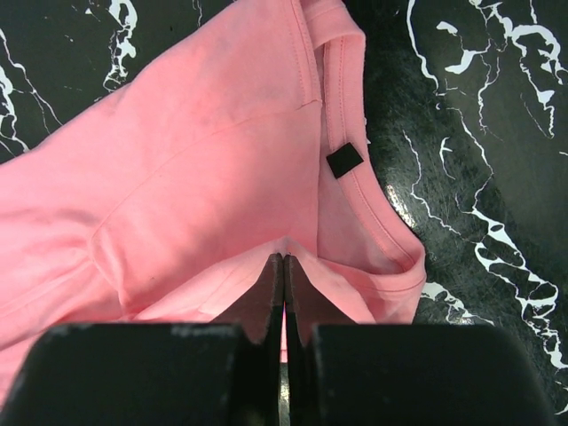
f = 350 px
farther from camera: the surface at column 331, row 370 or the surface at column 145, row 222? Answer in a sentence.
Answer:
From the camera's viewpoint, the farther of the surface at column 331, row 370 and the surface at column 145, row 222 is the surface at column 145, row 222.
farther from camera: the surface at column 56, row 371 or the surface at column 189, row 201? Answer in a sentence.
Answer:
From the camera's viewpoint, the farther of the surface at column 56, row 371 and the surface at column 189, row 201 is the surface at column 189, row 201.
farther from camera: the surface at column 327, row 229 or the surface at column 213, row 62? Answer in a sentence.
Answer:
From the camera's viewpoint, the farther of the surface at column 327, row 229 and the surface at column 213, row 62 is the surface at column 327, row 229.
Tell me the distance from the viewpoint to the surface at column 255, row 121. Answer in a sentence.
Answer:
The surface at column 255, row 121 sits 213 millimeters from the camera.
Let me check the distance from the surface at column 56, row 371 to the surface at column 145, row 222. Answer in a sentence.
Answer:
The estimated distance from the surface at column 145, row 222 to the surface at column 56, row 371 is 238 millimeters.
